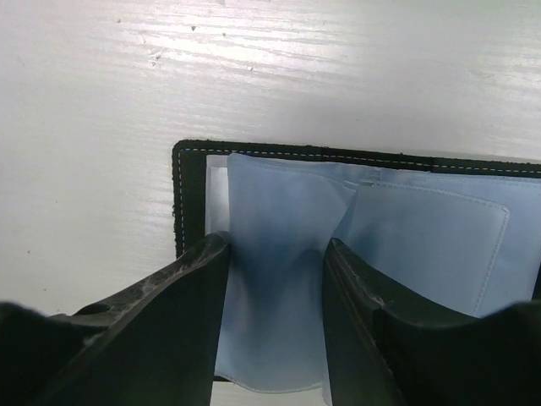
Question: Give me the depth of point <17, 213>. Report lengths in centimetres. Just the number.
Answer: 16.0

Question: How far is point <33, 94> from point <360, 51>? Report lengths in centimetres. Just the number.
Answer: 13.0

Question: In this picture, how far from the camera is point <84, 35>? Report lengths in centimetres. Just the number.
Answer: 14.0

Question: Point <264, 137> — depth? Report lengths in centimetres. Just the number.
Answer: 14.5

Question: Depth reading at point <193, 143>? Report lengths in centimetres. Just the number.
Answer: 14.6

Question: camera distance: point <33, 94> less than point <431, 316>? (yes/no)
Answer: No

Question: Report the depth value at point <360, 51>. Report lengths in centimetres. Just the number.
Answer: 13.5

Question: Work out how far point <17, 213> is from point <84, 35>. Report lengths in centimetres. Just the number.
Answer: 8.2

